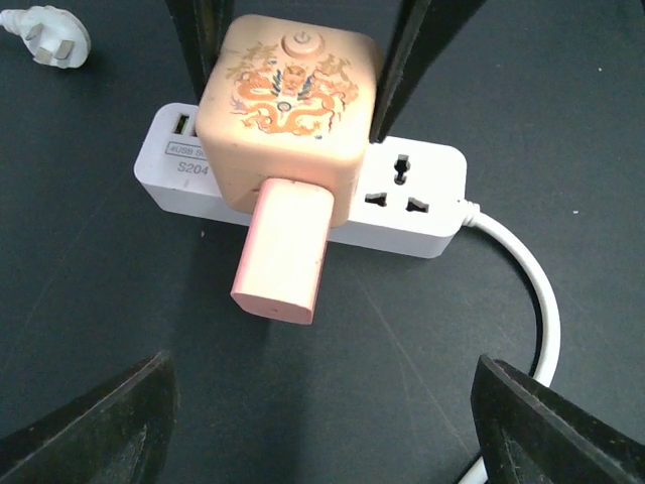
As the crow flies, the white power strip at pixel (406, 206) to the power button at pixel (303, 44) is 86 millimeters.
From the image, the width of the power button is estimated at 14 millimeters.
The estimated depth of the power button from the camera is 133 millimeters.
